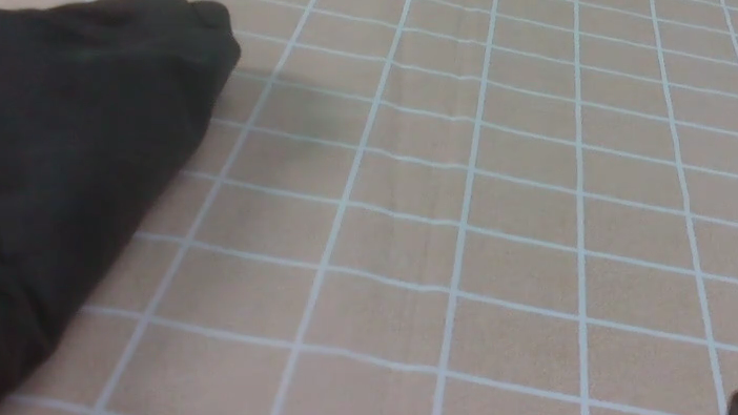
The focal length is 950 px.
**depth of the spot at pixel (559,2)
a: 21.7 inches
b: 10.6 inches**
a

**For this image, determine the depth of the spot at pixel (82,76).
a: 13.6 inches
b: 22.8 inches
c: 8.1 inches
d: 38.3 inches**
a

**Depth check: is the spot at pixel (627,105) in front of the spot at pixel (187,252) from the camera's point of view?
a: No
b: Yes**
a

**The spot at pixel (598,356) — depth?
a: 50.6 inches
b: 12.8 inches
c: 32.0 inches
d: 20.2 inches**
b

